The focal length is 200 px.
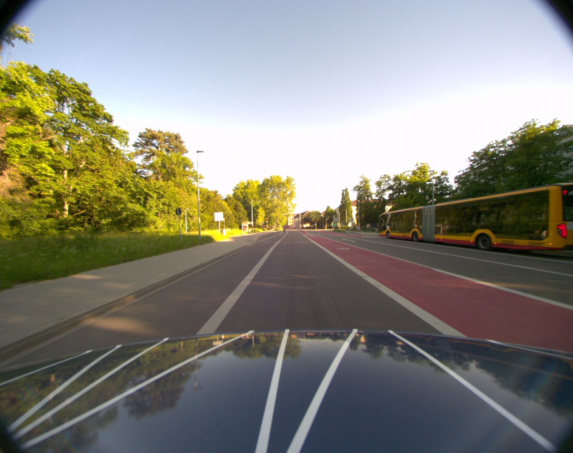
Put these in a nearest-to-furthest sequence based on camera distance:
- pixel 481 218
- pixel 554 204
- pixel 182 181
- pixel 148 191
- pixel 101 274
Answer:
pixel 101 274 → pixel 554 204 → pixel 481 218 → pixel 148 191 → pixel 182 181

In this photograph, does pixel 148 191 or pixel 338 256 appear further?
pixel 148 191

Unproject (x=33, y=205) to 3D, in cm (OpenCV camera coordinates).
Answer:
(-2381, -220, 1888)

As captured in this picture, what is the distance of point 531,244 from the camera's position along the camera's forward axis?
9.39 metres

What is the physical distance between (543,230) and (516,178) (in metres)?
34.7

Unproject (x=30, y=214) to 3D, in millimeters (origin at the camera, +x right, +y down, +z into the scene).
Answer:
(-22953, -1229, 17946)

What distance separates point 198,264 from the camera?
909cm

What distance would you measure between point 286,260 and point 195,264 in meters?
4.18

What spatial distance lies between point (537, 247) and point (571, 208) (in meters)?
1.93

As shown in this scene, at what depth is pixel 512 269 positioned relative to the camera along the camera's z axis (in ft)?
23.8

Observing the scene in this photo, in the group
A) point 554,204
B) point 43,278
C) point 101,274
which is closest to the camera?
point 43,278

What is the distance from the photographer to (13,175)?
18.5 meters

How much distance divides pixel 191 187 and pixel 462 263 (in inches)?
1612

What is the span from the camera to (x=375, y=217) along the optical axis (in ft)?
183

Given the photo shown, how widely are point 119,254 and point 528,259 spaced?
1946cm

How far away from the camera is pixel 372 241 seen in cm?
1973

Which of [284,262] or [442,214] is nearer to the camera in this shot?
[284,262]

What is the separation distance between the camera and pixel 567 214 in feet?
27.9

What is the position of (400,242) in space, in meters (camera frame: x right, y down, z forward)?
(10.90, 1.29, 19.36)

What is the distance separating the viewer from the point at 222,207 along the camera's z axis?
256 feet

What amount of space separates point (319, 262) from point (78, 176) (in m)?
38.7

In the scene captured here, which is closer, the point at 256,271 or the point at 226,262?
the point at 256,271

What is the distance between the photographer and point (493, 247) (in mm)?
11173
